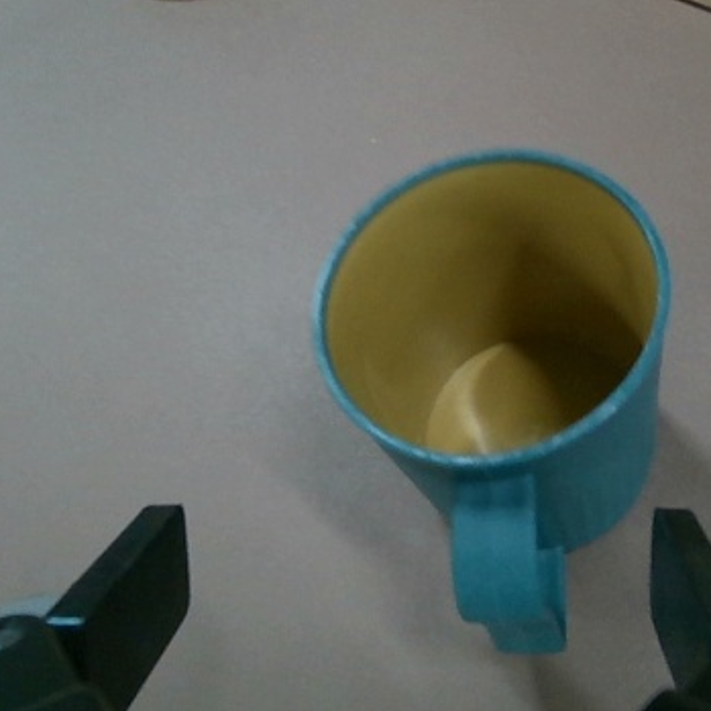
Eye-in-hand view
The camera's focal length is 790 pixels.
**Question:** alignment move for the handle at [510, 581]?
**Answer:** Right by 1.8 cm; down by 0.1 cm.

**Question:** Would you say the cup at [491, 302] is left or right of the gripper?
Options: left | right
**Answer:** right

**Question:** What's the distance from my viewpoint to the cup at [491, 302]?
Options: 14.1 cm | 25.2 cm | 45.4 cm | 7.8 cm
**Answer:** 25.2 cm

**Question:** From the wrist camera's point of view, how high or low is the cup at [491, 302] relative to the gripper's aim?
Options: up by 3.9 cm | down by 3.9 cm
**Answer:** up by 3.9 cm

